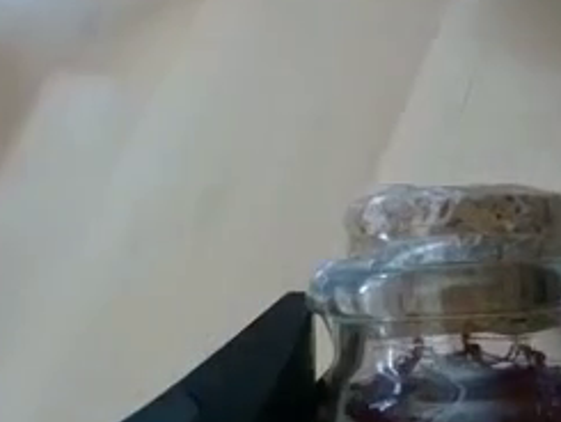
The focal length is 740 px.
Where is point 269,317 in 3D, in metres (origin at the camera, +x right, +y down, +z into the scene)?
(-0.001, 0.014, 0.096)

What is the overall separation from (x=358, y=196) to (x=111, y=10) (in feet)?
0.449

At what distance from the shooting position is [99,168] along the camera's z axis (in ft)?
0.888

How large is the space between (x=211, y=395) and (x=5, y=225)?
0.725ft

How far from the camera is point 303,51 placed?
0.846 feet

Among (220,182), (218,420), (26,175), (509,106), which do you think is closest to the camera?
(218,420)

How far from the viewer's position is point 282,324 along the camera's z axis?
94 millimetres

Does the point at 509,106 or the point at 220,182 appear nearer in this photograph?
the point at 509,106

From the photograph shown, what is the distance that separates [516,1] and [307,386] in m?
0.188

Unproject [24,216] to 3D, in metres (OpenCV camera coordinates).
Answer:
(-0.089, 0.002, 0.275)

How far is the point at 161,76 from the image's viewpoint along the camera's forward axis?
0.277m

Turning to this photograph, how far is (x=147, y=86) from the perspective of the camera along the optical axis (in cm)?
27.8

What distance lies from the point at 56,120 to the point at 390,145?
0.429 feet

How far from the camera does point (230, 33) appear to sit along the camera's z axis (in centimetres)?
27.3

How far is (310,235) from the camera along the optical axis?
23.0cm

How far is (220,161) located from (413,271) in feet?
0.579

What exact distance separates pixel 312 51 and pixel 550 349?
0.194 m

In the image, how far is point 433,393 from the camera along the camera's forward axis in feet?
0.251

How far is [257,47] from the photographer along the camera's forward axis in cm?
26.6

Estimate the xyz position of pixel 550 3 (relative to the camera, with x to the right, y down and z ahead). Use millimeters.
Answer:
(87, -67, 230)

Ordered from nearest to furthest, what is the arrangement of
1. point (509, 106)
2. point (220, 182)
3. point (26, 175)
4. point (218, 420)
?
point (218, 420) → point (509, 106) → point (220, 182) → point (26, 175)

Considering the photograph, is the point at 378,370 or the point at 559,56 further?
the point at 559,56

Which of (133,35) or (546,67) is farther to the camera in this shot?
(133,35)
